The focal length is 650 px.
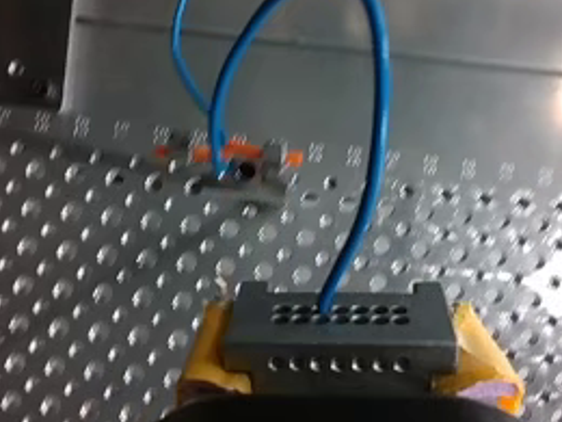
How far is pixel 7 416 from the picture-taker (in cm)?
33.8

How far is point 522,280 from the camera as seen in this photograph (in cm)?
32.8

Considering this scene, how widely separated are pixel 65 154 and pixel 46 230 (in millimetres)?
40

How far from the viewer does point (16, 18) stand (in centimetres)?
34.4

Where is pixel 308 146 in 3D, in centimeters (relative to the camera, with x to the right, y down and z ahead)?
(1.4, -3.3, 33.6)

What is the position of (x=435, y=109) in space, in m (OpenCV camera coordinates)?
(0.080, -0.053, 0.334)

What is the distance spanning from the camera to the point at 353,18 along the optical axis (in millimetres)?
339

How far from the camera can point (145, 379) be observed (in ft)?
1.101

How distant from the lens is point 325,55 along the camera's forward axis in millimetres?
338

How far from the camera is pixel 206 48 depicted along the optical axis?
0.342 meters

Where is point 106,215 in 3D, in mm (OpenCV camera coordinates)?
(-88, 2, 340)

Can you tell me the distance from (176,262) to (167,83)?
92 millimetres

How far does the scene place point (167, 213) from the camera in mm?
338

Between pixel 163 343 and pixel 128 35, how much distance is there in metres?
0.158

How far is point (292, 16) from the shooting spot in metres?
0.340

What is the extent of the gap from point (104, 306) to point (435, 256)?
17.1 centimetres

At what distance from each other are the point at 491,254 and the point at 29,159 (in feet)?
0.793

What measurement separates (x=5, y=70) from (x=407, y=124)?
0.671 feet
